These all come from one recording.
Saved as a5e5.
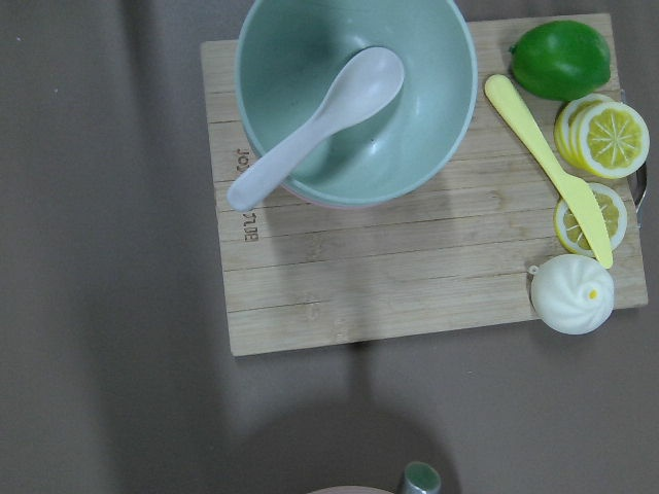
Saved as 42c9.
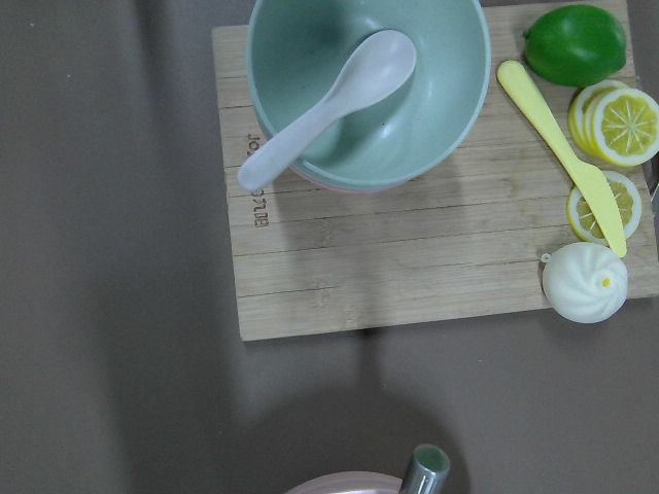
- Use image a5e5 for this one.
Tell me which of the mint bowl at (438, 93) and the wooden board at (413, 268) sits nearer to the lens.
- the mint bowl
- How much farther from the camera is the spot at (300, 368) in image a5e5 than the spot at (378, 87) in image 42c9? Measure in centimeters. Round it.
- 7 cm
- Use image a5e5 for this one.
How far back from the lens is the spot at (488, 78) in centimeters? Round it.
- about 38 cm
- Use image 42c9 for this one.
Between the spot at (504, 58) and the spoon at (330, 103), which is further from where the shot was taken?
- the spot at (504, 58)
